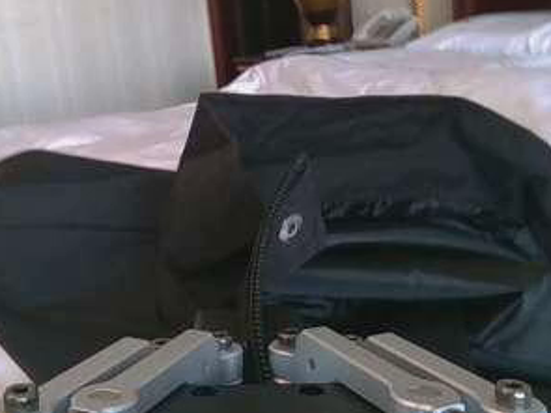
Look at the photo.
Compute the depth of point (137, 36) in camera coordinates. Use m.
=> Estimated at 3.796 m.
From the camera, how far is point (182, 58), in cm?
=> It's about 397.2 cm away.
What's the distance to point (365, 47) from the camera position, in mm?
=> Close to 2513 mm.
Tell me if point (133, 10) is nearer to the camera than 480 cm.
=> yes
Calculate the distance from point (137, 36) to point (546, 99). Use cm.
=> I get 298.7 cm.
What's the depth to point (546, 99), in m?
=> Estimated at 1.132 m.
